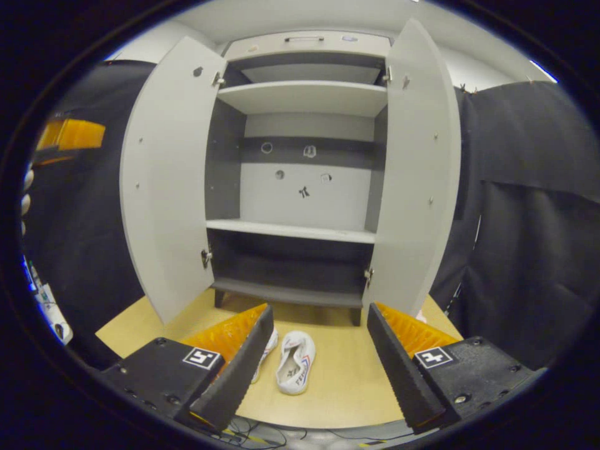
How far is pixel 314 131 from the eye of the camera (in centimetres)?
65.9

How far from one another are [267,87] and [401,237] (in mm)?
531

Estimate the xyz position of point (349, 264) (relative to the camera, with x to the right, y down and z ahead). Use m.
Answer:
(0.198, 0.178, 0.772)

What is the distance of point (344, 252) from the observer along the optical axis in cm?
79.2

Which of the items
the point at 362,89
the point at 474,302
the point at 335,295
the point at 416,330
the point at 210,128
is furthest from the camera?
the point at 474,302

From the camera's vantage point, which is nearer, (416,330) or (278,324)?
(416,330)

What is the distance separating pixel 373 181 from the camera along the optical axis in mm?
629

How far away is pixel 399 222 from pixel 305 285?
1.290ft

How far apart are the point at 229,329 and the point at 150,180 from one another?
367 mm

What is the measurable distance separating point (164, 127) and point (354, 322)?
2.652 ft

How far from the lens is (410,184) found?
11.29 inches

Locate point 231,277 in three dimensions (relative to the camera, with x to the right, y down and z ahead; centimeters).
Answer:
(-23.5, 19.8, 63.2)

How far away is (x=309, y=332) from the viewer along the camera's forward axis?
537 mm

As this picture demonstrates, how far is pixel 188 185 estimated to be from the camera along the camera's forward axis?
43.0cm

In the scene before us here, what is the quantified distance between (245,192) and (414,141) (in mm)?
639

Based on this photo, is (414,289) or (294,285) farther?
(294,285)

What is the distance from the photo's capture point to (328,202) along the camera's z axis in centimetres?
72.0

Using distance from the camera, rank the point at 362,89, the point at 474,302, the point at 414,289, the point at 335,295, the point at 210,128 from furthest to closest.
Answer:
1. the point at 474,302
2. the point at 335,295
3. the point at 210,128
4. the point at 362,89
5. the point at 414,289

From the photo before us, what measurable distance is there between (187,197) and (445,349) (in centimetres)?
52.8

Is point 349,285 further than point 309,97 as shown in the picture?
Yes

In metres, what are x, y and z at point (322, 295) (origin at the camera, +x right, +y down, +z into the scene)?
(0.065, 0.237, 0.554)

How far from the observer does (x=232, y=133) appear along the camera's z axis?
60.0 centimetres

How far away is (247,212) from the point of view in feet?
2.571
